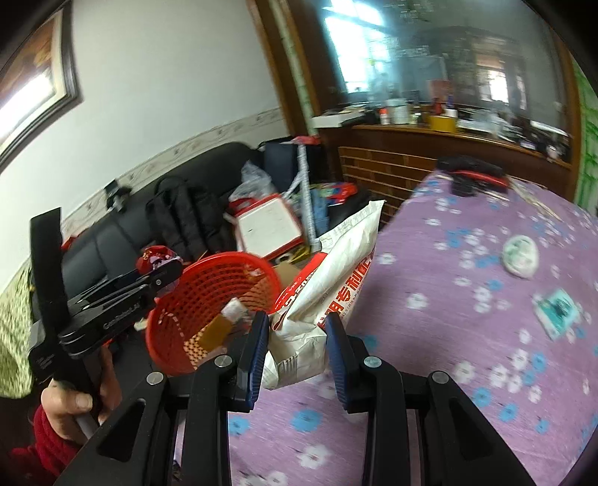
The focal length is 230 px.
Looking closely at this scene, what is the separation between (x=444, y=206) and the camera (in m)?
0.38

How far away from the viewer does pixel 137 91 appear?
779mm

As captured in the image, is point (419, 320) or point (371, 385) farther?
point (419, 320)

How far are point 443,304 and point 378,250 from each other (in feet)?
0.44

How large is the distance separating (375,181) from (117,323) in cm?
108.8

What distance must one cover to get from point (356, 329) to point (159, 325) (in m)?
0.28

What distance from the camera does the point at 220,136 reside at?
4.009ft

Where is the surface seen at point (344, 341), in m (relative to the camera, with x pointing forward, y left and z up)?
(0.088, -0.020, -0.034)

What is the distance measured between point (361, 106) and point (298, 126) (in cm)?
47.5

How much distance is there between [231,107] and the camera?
1.19 meters

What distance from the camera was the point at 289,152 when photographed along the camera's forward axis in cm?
101.0

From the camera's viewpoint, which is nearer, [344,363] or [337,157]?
[344,363]

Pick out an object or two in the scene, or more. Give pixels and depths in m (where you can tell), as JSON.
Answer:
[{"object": "basket", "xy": [228, 268], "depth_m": 0.362}, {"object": "teal packet", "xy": [559, 308]}, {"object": "purple flowered cloth", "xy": [467, 374], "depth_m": 0.157}, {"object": "crumpled green-white ball", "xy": [520, 254]}]

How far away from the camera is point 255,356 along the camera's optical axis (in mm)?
80

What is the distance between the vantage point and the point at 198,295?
36.7 centimetres

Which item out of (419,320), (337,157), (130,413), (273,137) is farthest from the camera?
(273,137)

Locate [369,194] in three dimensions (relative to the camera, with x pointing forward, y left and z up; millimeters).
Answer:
(1009, -352, 295)

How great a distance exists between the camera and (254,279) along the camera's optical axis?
13.96 inches
